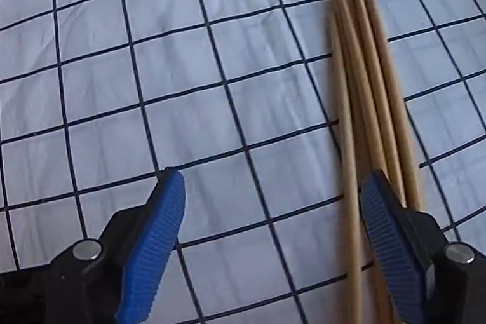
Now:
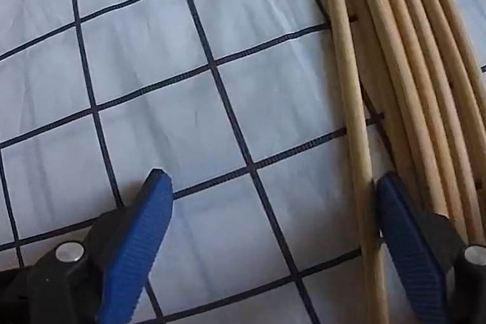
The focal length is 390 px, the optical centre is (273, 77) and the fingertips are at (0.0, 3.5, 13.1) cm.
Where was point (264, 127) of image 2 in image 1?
[279, 193]
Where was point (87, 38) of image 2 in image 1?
[150, 118]
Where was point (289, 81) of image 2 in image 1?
[298, 164]
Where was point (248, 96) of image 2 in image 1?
[270, 172]
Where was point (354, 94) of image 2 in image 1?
[351, 171]
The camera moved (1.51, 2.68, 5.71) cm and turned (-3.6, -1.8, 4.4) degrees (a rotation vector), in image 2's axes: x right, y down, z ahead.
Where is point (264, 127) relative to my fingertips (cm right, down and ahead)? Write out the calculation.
Match in image 1: (279, 193)
Lens distortion: too large to triangulate
Depth ≈ 12.1 cm
Right of the camera = (x − centre x) × depth / focal length = (264 − 273) × 12.1 / 390 = -0.3 cm
Down from the camera = (y − centre y) × depth / focal length = (127 − 77) × 12.1 / 390 = 1.6 cm
Offset = (right, down, depth) − fingertips = (-0.3, 1.6, 12.1) − (0.0, 3.5, 13.1) = (-0.3, -1.9, -1.0) cm
Would the fingertips close on that exact spot? no
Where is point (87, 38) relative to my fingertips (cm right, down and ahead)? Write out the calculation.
Match in image 1: (150, 118)
Lens distortion: too large to triangulate
Depth ≈ 13.1 cm
Right of the camera ≈ -6.8 cm
Down from the camera ≈ -1.4 cm
Offset = (right, down, depth) − fingertips = (-6.8, -1.4, 13.1) − (0.0, 3.5, 13.1) = (-6.8, -4.9, 0.0) cm
Would the fingertips close on that exact spot? no
